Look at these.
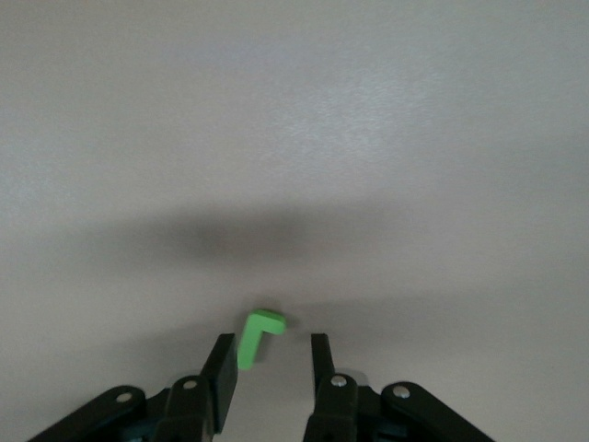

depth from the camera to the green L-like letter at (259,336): 168 millimetres.
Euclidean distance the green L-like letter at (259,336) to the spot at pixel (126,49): 146 millimetres.
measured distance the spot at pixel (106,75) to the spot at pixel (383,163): 135 millimetres.
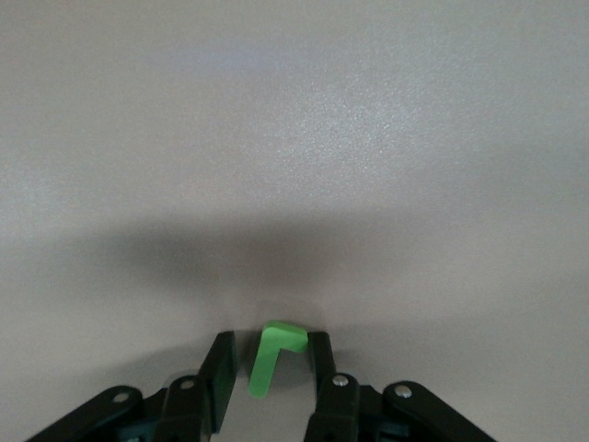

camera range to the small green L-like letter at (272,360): 149 millimetres.
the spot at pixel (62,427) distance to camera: 95 millimetres.
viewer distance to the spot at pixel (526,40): 140 millimetres.
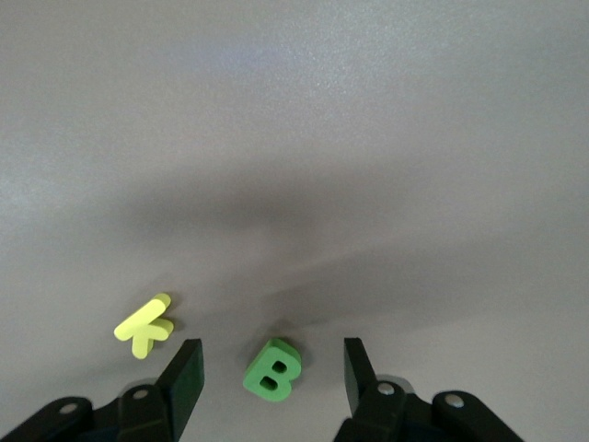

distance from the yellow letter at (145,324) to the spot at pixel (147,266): 26 millimetres.
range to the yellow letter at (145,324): 159 millimetres.
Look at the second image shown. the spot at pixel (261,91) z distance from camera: 142 millimetres.
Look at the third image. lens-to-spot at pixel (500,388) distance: 169 millimetres.
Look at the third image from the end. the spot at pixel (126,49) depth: 162 millimetres.
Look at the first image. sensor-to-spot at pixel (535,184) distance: 171 millimetres.
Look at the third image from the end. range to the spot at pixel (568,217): 173 millimetres.
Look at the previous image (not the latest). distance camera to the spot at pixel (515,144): 146 millimetres.
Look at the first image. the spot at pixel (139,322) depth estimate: 180 millimetres.
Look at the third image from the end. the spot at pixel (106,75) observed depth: 163 millimetres.
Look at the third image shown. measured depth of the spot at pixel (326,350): 166 millimetres.
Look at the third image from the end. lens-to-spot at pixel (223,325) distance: 180 millimetres.
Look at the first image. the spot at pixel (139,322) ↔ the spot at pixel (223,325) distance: 43 millimetres.
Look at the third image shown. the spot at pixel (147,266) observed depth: 158 millimetres.
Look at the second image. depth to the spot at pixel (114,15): 137 millimetres.
